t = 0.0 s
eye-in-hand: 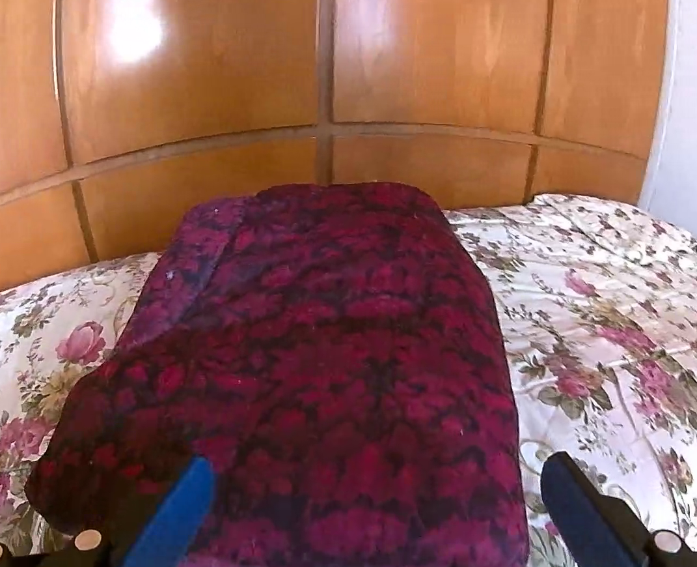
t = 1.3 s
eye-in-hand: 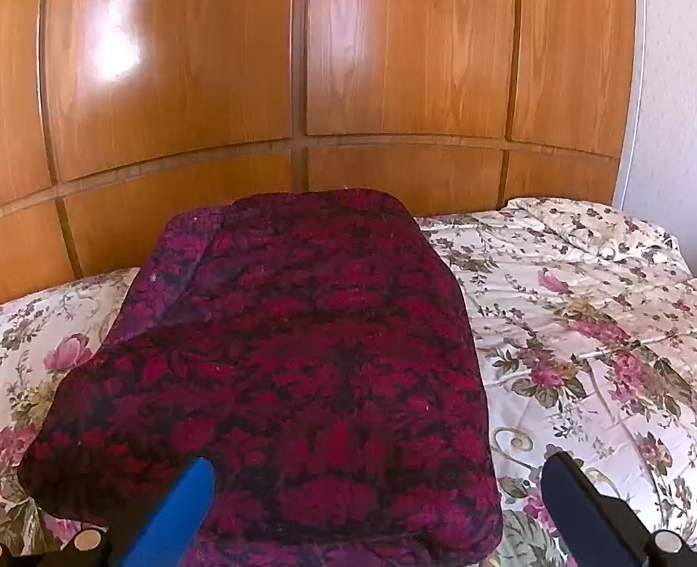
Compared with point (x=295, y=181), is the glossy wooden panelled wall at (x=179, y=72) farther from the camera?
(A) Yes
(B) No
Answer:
B
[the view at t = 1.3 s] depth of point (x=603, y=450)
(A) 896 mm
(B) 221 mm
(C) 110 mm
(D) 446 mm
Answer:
B
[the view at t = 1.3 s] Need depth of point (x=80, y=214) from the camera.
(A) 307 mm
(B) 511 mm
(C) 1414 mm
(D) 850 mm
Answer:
B
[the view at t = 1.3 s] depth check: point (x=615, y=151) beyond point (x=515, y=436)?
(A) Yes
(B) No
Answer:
A
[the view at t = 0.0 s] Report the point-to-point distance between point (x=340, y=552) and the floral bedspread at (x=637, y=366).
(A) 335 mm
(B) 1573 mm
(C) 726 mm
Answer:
A
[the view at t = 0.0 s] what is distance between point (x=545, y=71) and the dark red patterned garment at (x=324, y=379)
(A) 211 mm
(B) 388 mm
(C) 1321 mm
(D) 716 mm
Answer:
D
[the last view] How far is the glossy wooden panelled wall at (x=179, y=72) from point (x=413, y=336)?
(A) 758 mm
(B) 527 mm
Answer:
B
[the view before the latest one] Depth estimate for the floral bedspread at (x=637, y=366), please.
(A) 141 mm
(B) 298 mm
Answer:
B
